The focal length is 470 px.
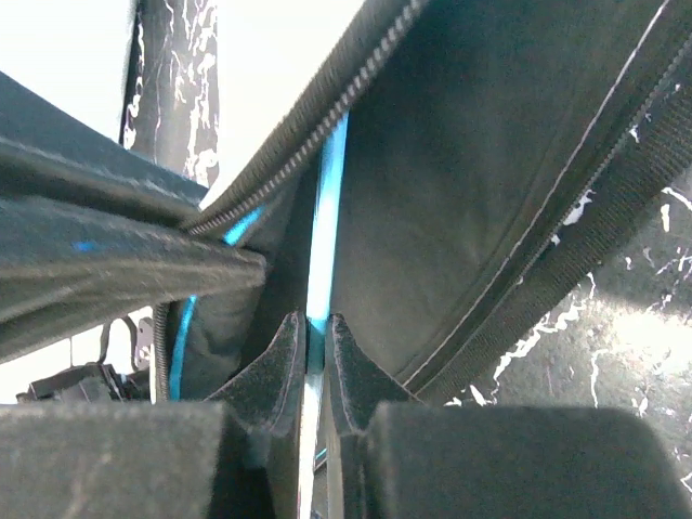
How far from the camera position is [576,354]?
23.3 cm

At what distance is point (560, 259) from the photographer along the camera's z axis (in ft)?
0.76

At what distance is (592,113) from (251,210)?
7.16 inches

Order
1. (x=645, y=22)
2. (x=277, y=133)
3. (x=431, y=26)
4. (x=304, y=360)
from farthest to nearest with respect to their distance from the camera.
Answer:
(x=431, y=26), (x=645, y=22), (x=304, y=360), (x=277, y=133)

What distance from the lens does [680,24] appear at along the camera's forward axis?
0.621ft

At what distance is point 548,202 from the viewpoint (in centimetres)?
23.0

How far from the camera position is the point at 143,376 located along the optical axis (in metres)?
0.43

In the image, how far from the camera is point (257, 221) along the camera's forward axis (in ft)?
0.35

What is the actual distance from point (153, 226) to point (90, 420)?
0.07 metres

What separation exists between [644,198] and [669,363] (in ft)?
0.24

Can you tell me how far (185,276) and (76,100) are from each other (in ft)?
1.36

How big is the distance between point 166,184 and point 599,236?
0.20 metres

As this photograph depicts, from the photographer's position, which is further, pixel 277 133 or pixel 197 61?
pixel 197 61

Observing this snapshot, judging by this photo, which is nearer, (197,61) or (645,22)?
(645,22)

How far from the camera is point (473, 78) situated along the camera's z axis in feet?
0.80

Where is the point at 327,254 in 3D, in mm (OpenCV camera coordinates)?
(-5, -1, 126)

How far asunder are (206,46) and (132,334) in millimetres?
318

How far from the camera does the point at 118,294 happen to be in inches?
4.47

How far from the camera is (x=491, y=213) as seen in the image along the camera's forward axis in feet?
0.81

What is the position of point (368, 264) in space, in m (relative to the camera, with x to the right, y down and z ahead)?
(0.014, 0.004, 0.306)

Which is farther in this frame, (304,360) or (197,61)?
(197,61)

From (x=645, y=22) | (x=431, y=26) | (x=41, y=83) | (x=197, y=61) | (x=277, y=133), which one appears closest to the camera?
(x=277, y=133)

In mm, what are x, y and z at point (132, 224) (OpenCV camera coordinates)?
(-45, -7, 95)
